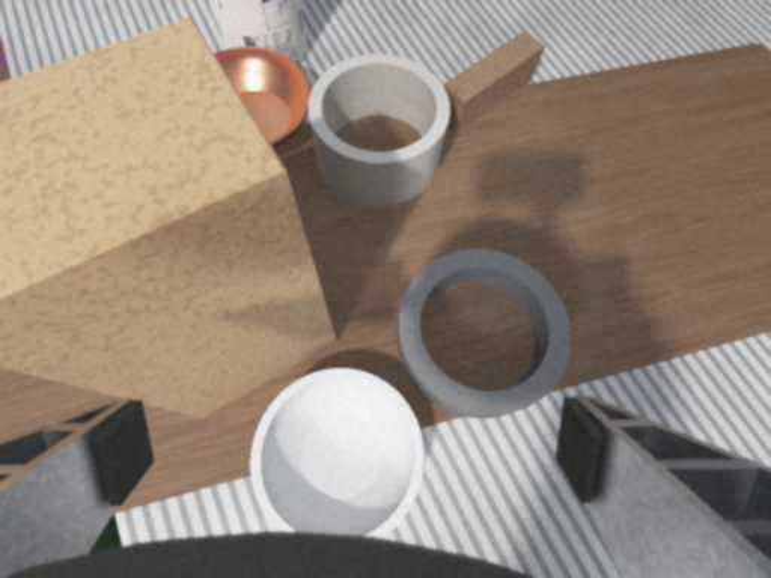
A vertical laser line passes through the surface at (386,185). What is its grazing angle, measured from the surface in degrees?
0
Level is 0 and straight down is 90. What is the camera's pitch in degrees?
68
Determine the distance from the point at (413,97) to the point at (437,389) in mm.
208
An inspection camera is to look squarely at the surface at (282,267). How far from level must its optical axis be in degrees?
0
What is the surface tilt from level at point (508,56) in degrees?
0
